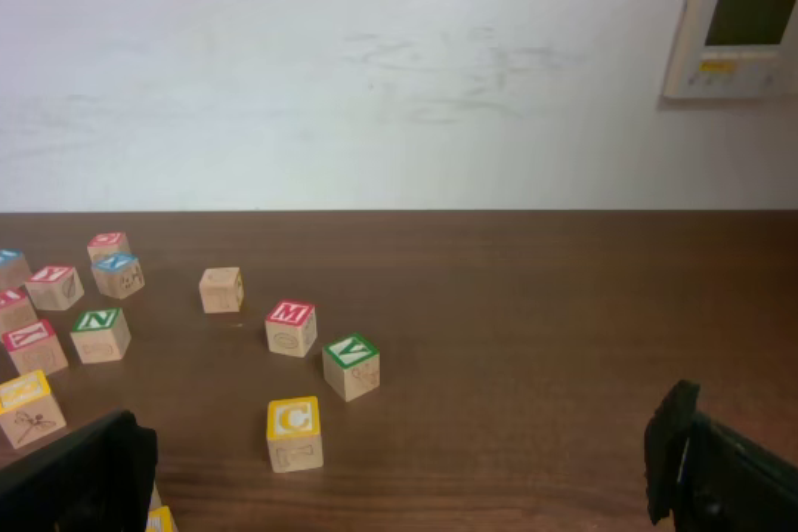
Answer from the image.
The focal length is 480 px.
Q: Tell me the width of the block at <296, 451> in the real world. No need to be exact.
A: ~3 centimetres
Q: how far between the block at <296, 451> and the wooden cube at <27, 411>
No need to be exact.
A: ~17 centimetres
